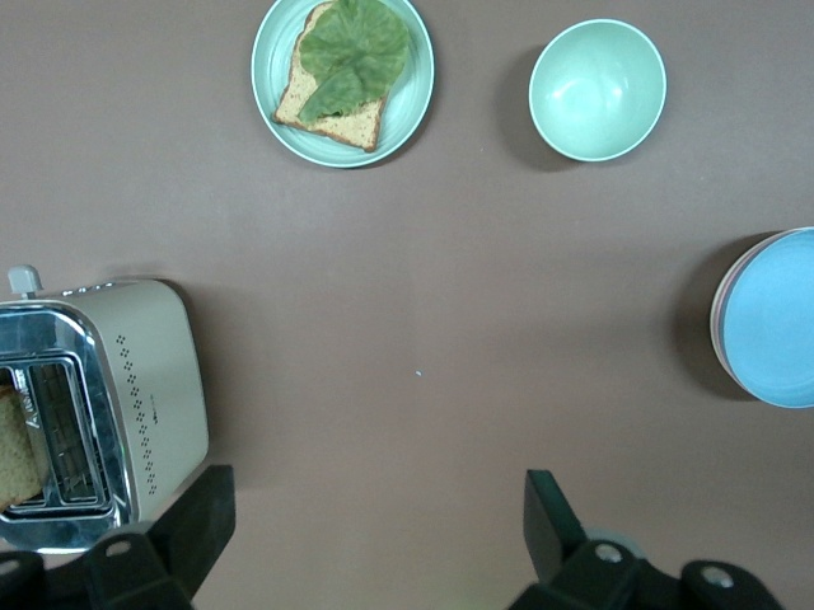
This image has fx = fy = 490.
Q1. How far does the arm still need to advance before the fingertips are even with the toaster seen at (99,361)?
A1. 276 millimeters

Q2. How far is the toaster laterally from where the fingertips are?
A2. 270 millimeters to the left

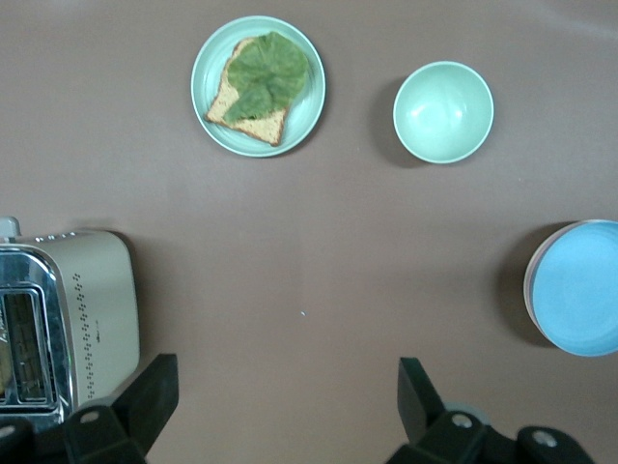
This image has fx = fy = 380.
Q3. How far does the arm still need to advance before the fingertips are even with the toaster?
A3. 281 millimeters

Q4. How far is the toaster laterally from where the fingertips are?
A4. 285 millimeters to the left

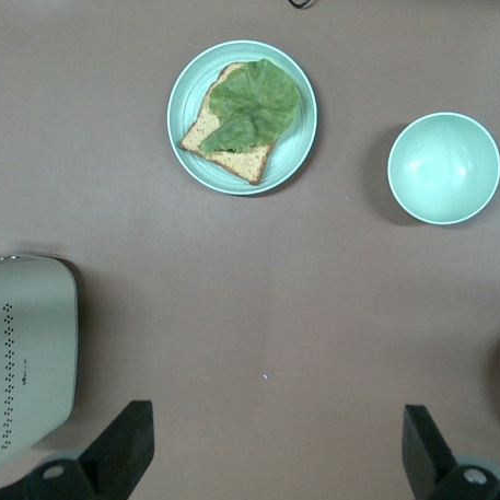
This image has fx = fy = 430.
Q5. How far does the arm still need to advance before the fingertips are even with the toaster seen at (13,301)?
A5. 311 millimeters

Q6. How far is the toaster laterally from where the fingertips are?
A6. 320 millimeters to the left

